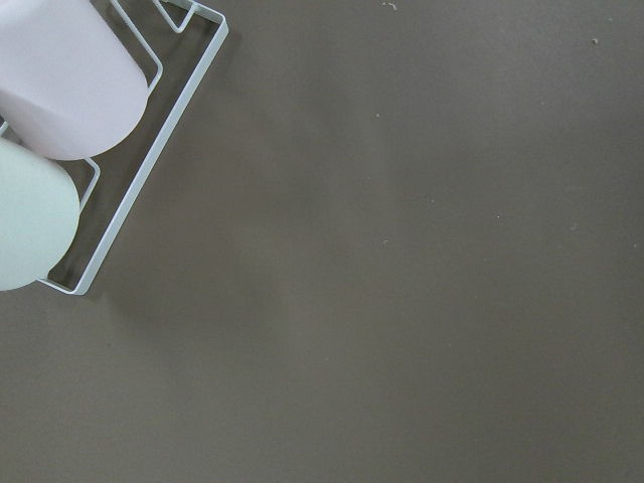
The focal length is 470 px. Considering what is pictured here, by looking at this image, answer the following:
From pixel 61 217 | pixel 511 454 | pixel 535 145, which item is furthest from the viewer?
pixel 535 145

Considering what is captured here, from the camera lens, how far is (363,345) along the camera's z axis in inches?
12.83

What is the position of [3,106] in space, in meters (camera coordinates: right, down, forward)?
(-0.151, -0.065, 0.220)

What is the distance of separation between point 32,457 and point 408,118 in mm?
354

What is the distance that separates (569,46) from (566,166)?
0.323ft

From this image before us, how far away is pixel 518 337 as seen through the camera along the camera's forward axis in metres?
0.328

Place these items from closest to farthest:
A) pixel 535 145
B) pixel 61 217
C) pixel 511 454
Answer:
pixel 61 217
pixel 511 454
pixel 535 145

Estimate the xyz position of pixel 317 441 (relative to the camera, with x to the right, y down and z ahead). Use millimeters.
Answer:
(-3, 133, 315)

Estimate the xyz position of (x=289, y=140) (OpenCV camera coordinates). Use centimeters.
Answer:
(-2.5, -7.8, 34.9)

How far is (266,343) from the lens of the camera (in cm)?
32.5

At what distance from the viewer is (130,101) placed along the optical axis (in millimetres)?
251

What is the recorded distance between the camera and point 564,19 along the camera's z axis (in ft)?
1.208

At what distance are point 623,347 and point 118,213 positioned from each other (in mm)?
367

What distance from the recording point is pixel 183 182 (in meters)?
0.343

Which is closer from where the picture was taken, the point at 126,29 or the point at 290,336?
the point at 290,336

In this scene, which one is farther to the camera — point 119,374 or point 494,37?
point 494,37

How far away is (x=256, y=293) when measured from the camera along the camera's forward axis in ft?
1.085

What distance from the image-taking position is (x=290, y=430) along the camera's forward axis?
1.037 ft

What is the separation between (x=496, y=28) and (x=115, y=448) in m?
0.415

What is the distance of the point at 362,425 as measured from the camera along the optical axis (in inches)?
12.49

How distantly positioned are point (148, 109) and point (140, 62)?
3.8cm

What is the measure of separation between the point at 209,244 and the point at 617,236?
29.6 centimetres

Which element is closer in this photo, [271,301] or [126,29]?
[271,301]
